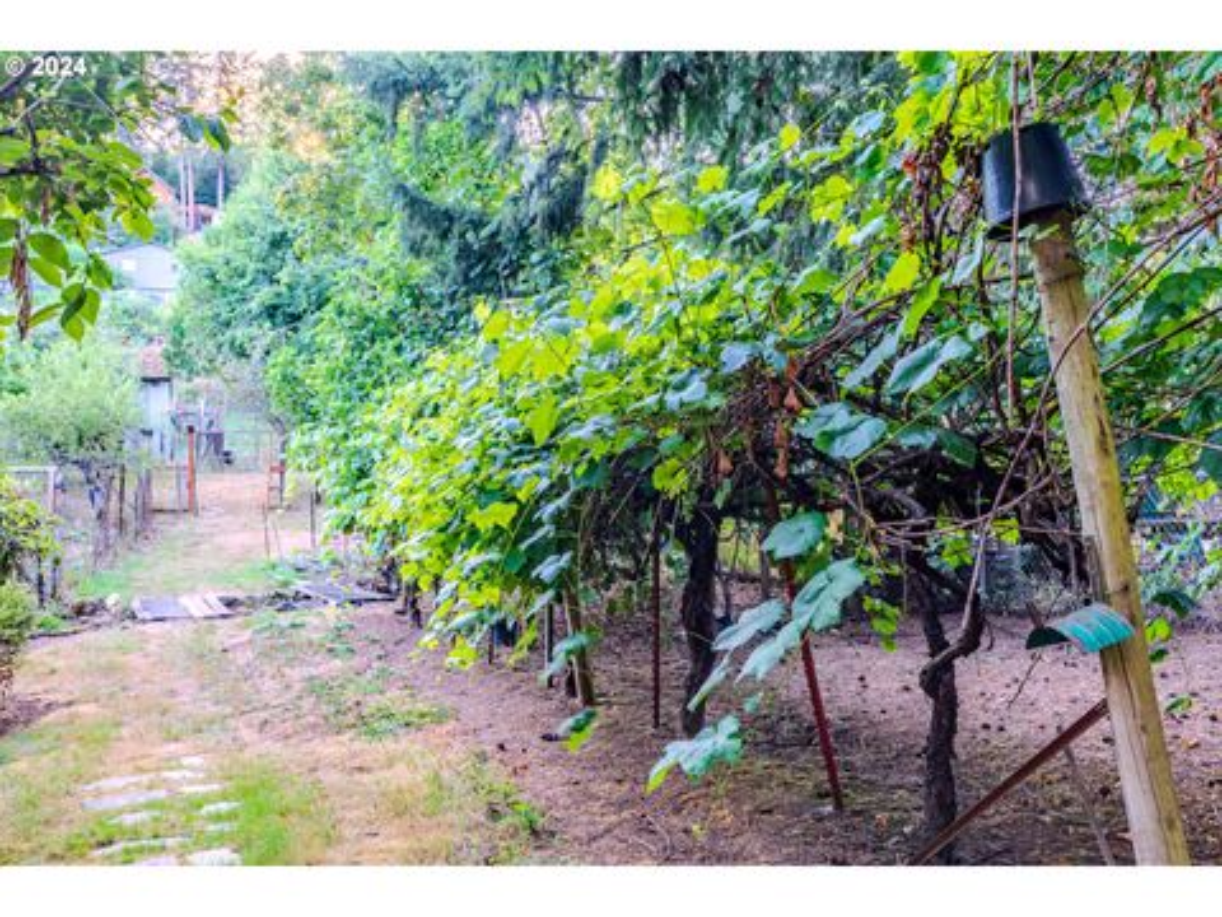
Operator: Please identify which of the rusty metal stake @ (1011, 783) and the teal hanging object is nearest the camera.
Robot: The teal hanging object
Operator: How wide does the wooden post @ (1108, 551) measure, in feet?
Robot: 0.3 ft
Operator: How wide is the hanging black container from the gripper's point of view, in feet?
Robot: 0.8 ft
Operator: Compute the real length of the teal hanging object. Answer in feet.
Robot: 0.7 ft
Operator: depth from camera for the wooden post @ (1108, 551)
Answer in feet.
Robot: 8.5 ft
Operator: what depth is the hanging black container at
Answer in feet.
Robot: 8.7 ft
